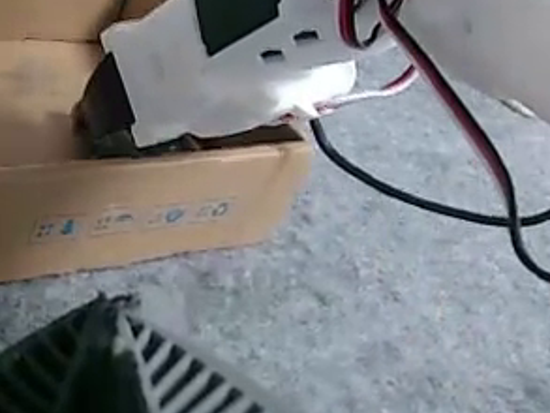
1. camera to pixel (462, 280) distance pls
A rough figure will do. Tell me briefly.
The z-distance from the camera to pixel (462, 280) is 0.40 metres.
2. What distance separates pixel (342, 149) from the camera? A rough figure will do. Use a full sentence.
The distance from the camera to pixel (342, 149) comes out to 0.45 metres.
3. Which is more close to camera, pixel (61, 408) or pixel (511, 121)? Use a full sentence.
Looking at pixel (61, 408) and pixel (511, 121), what sits nearer the lens is pixel (61, 408).
4. Need depth of pixel (543, 100) from the camera. A rough figure will do. Use a full sentence.
The distance from the camera to pixel (543, 100) comes out to 0.20 metres.
5. Could you estimate how far pixel (51, 154) is from the camera? A rough figure will do. Tell me briefly.
In camera coordinates, pixel (51, 154) has a depth of 0.34 metres.
